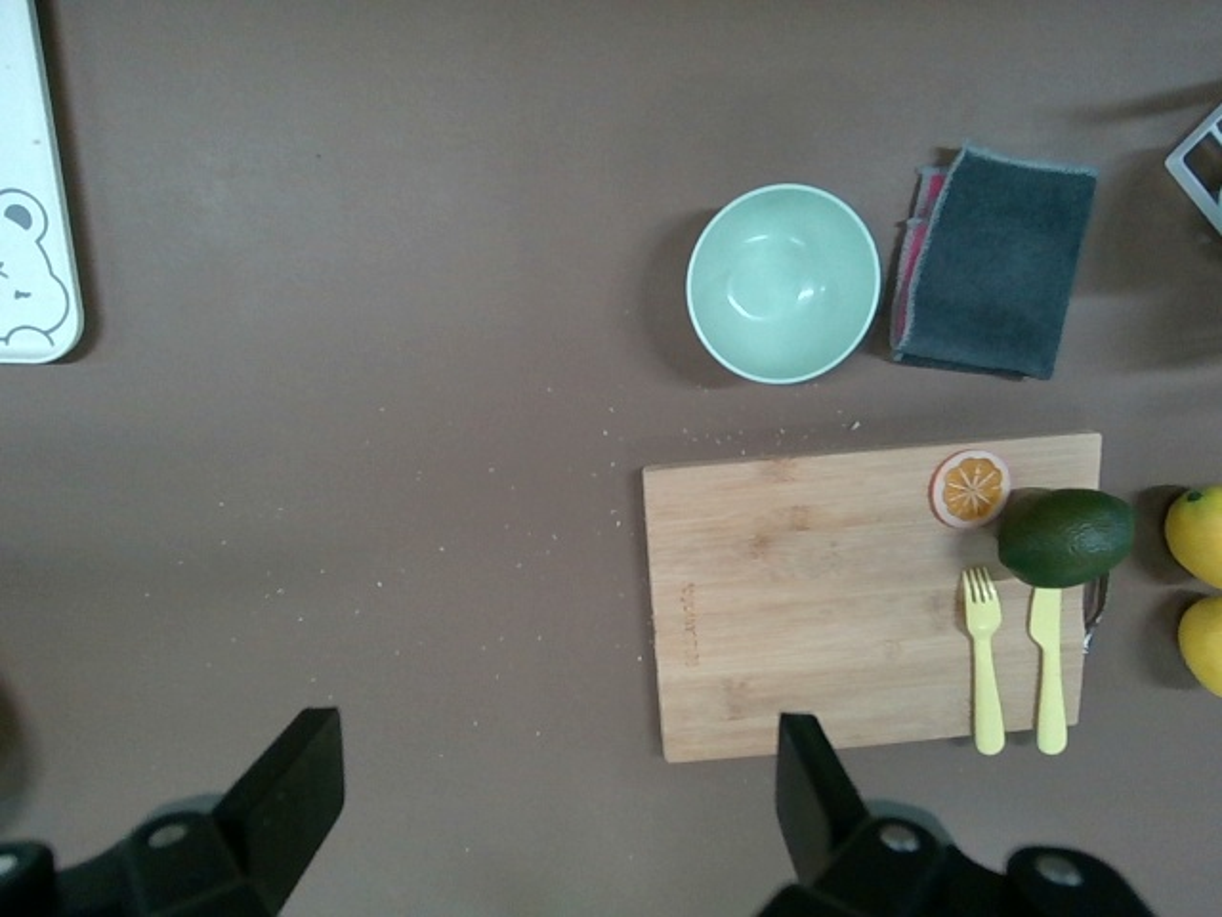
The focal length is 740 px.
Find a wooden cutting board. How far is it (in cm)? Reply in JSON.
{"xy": [804, 574], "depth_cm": 53.9}
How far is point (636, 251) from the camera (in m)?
0.496
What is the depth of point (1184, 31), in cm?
47.1
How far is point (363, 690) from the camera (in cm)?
56.9
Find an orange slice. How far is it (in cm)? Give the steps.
Position in the image: (969, 488)
Opposite edges: (930, 489), (1009, 489)
Apparent span = 1009 - 930 = 79 px
Actual span ~ 5.7 cm
Distance from the camera = focal length * actual span / apparent span = 740 * 5.7 / 79 = 53.4 cm
